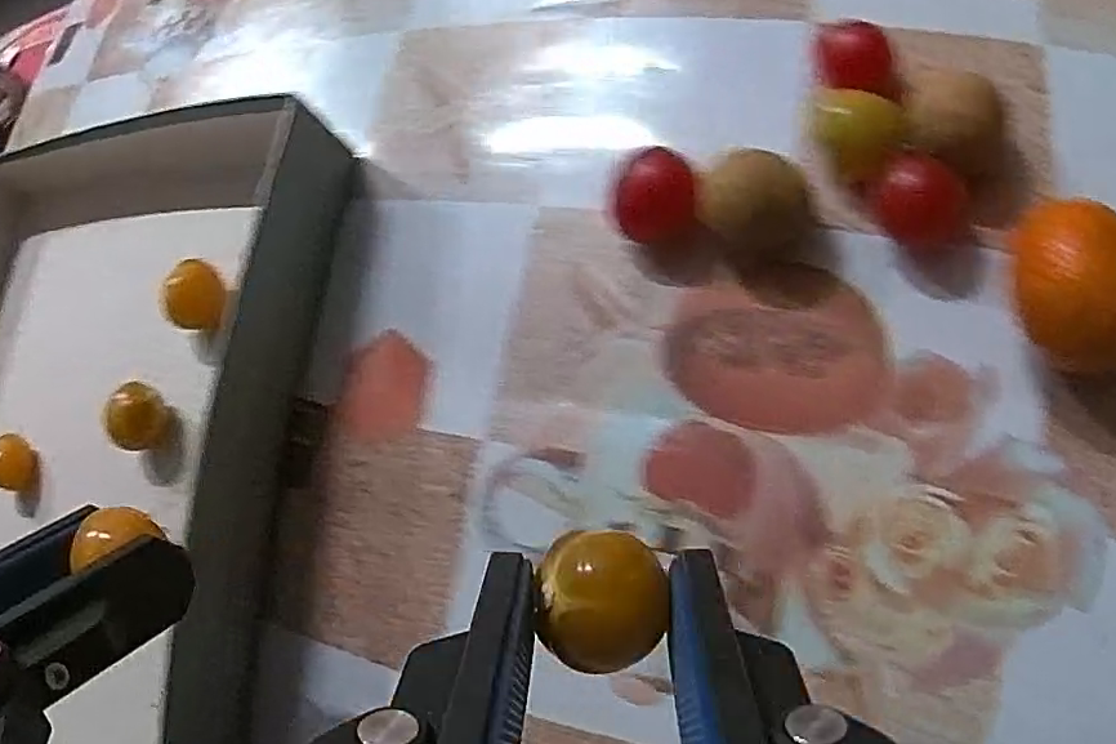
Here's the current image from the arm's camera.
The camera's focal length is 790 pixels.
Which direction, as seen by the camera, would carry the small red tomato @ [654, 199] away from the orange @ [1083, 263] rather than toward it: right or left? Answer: left
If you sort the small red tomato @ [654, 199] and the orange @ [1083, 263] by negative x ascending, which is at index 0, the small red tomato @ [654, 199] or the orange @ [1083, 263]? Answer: the orange
